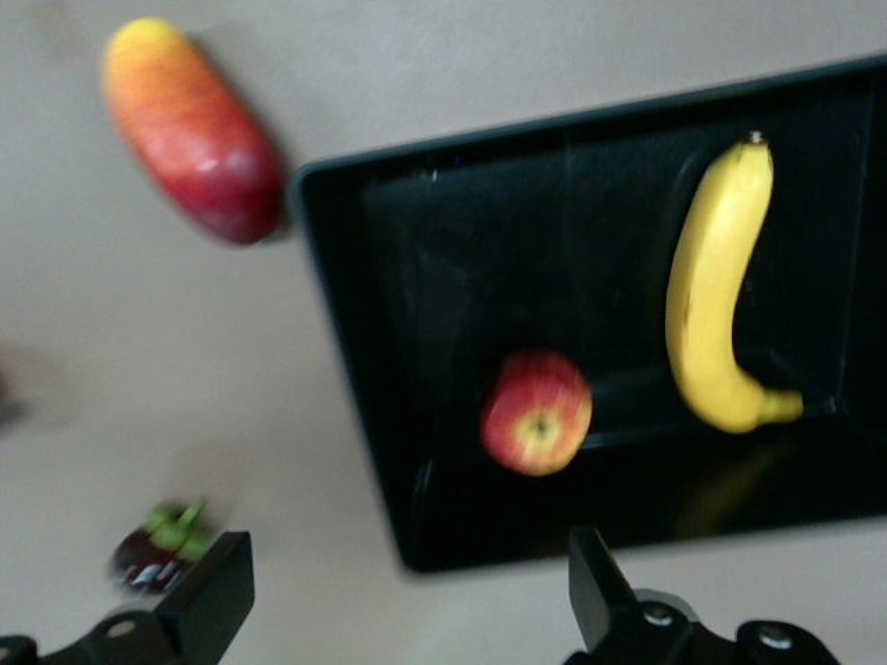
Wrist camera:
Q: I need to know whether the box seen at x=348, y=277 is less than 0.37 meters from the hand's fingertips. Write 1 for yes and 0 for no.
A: 1
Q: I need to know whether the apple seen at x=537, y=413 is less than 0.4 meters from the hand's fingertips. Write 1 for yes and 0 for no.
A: 1
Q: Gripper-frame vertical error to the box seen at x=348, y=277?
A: up 0.084 meters
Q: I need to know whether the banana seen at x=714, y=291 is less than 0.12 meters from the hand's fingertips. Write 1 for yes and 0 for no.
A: 0
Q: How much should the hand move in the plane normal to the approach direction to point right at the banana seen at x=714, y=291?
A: right 0.165 meters; up 0.076 meters
